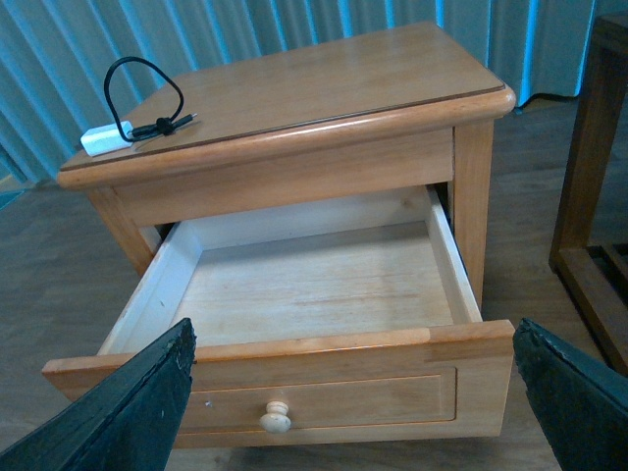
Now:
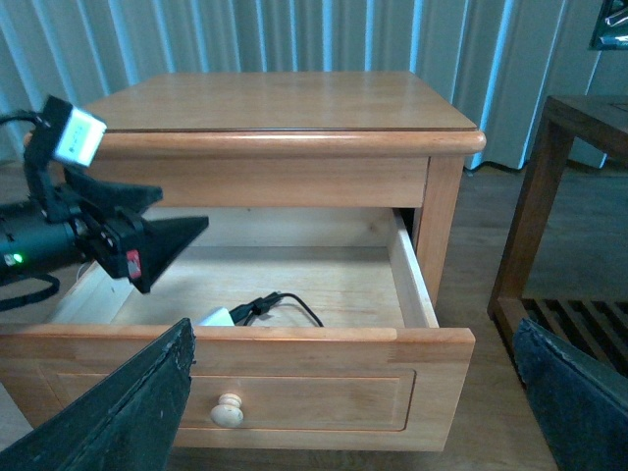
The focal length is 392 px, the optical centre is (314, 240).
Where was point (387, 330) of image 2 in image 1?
[419, 330]
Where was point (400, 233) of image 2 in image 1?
[434, 209]
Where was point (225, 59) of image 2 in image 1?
[242, 39]
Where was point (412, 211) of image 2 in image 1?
[445, 184]
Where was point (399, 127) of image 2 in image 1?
[415, 100]
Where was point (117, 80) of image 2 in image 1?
[144, 82]
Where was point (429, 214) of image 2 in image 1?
[462, 186]
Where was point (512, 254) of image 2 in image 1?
[570, 202]
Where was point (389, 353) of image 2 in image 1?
[424, 354]
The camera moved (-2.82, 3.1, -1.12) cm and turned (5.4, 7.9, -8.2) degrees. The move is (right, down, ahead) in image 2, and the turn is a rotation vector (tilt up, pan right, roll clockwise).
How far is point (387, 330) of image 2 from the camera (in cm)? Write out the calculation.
In image 1: (419, 330)
Lens distortion: small
Without the rotation = (419, 330) rotated by (-5.4, -7.9, 8.2) degrees = (349, 377)
Parallax in y = 377 - 330 = 47 px
Pixels from centre = 377 - 240 = 137 px
Depth = (focal length * move down - pixels from centre * move ahead) / parallax = (392 * 3.1 - 137 * (-1.12)) / 47 = (1215.2 - (-153.44)) / 47 = 1368.64 / 47 = 29.1 cm
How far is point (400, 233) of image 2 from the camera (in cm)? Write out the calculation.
In image 1: (434, 209)
Lens distortion: small
Without the rotation = (434, 209) rotated by (-5.4, -7.9, 8.2) degrees = (377, 259)
Parallax in y = 259 - 233 = 26 px
Pixels from centre = 259 - 240 = 19 px
Depth = (focal length * move down - pixels from centre * move ahead) / parallax = (392 * 3.1 - 19 * (-1.12)) / 26 = (1215.2 - (-21.28)) / 26 = 1236.48 / 26 = 47.6 cm
